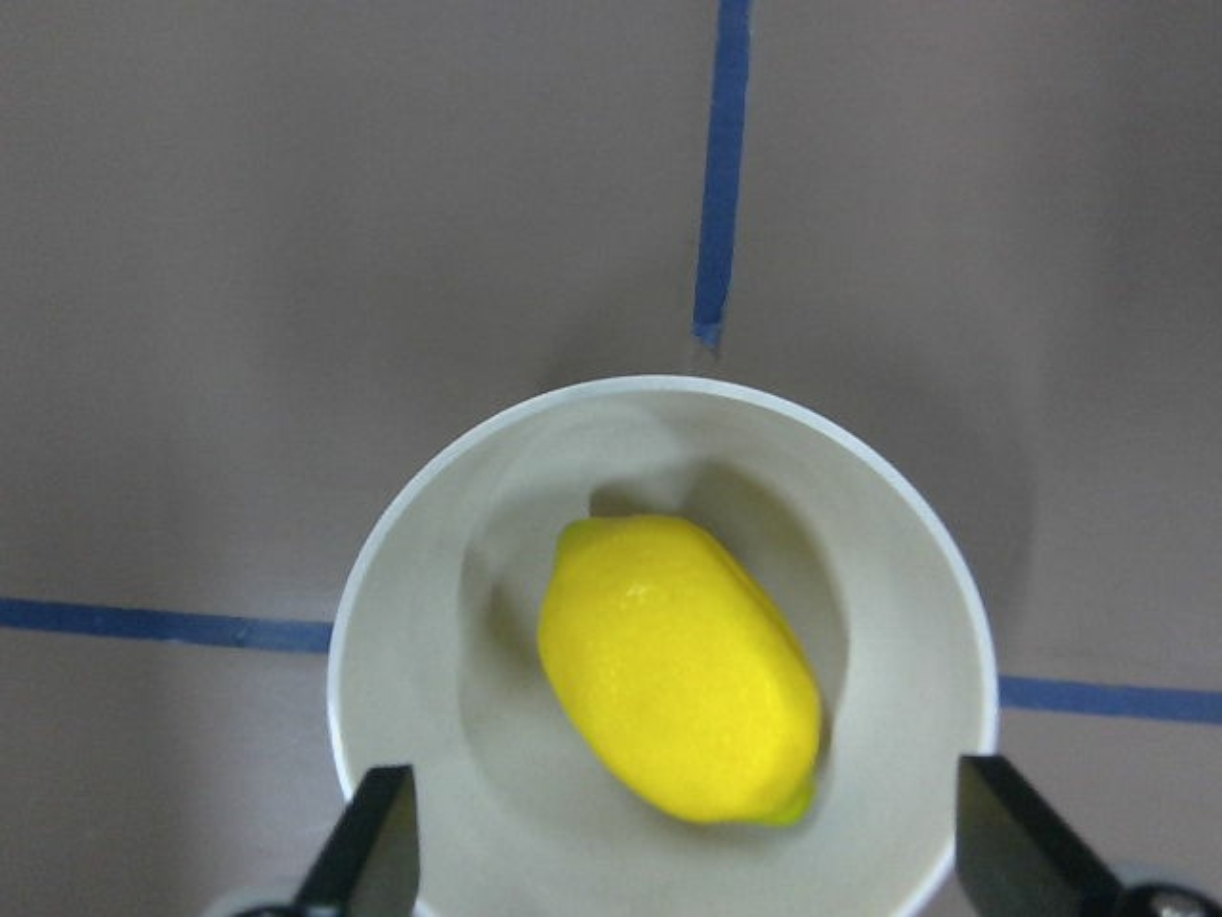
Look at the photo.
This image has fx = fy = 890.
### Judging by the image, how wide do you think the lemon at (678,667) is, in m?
~0.058 m

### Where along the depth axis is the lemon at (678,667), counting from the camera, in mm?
~211 mm

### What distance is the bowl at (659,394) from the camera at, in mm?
~194 mm

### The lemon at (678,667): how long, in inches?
~3.8 in

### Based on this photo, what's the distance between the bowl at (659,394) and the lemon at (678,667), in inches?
~2.6 in

